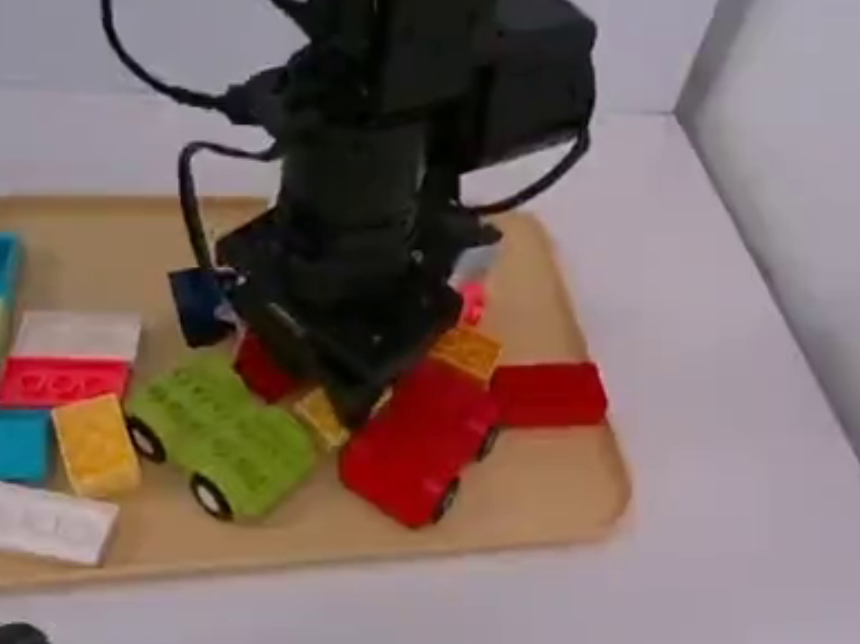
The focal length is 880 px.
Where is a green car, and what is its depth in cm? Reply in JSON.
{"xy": [230, 440], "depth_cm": 45.1}
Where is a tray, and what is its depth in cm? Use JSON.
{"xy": [531, 511], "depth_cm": 48.5}
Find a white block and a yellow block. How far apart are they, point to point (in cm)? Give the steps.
White block: at (1, 518), depth ≈ 41.3 cm
Yellow block: at (99, 446), depth ≈ 43.8 cm
Gap in the image plane ≈ 4.8 cm
Depth gap = 43.8 - 41.3 = 2.5 cm
Distance = √(gap in the image plane² + depth gap²) = √(4.8² + 2.5²) = 5.4 cm
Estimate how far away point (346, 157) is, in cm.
31.7
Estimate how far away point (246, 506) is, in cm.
43.2
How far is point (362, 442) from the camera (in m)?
0.462
